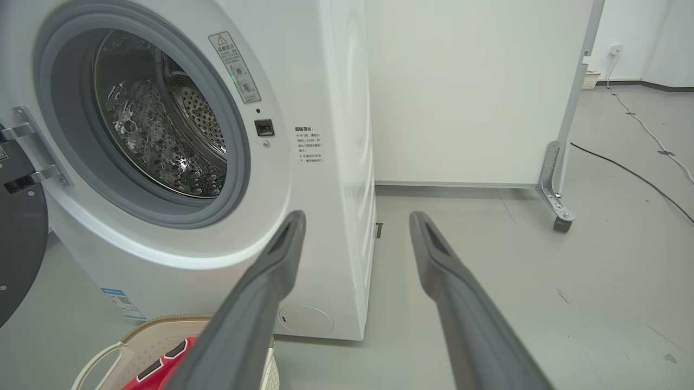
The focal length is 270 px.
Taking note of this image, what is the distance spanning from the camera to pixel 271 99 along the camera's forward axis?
307mm

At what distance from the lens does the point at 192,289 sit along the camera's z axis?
1.617 ft

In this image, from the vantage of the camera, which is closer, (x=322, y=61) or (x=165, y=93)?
(x=322, y=61)

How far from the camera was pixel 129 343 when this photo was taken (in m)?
0.441

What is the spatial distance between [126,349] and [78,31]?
47.6cm

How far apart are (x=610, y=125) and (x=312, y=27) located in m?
1.965

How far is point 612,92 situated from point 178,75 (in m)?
3.012

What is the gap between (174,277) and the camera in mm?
480

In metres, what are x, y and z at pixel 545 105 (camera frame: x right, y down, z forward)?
(0.565, -0.309, 0.727)

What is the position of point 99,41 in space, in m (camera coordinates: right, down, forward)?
(-0.377, -0.267, 0.386)

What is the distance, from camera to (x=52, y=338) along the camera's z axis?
611 millimetres

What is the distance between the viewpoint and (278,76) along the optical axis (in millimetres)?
275

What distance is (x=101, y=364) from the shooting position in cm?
54.6

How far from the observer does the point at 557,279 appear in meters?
0.618

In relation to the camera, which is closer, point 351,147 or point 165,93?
point 351,147

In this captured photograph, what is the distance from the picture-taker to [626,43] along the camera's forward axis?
2.089 m

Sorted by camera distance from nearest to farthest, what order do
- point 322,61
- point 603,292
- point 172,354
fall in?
point 322,61 → point 172,354 → point 603,292

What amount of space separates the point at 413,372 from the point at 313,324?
206 millimetres

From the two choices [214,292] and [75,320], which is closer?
[214,292]

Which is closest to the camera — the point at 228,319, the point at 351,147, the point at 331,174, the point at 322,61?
the point at 228,319

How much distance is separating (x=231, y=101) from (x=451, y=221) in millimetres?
733

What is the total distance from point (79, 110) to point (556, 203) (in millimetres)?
1136

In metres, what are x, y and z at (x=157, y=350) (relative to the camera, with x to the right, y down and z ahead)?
(-0.345, 0.250, 0.476)
